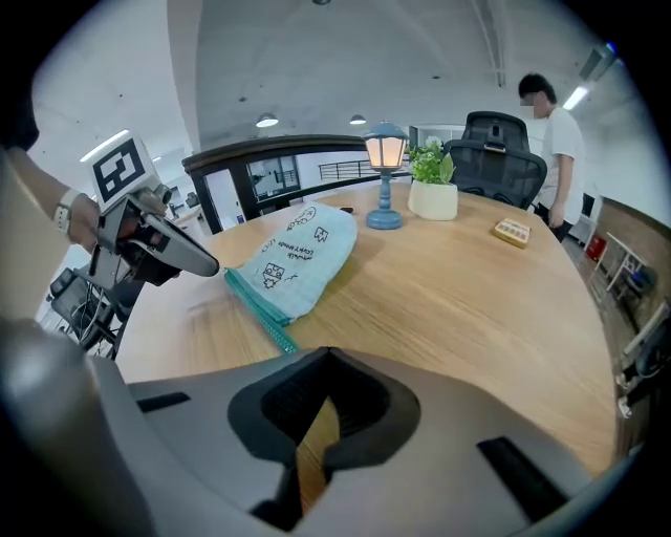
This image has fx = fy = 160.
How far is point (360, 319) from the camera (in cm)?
13.2
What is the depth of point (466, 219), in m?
0.302
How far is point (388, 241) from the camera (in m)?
0.241
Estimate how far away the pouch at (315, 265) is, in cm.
17.5
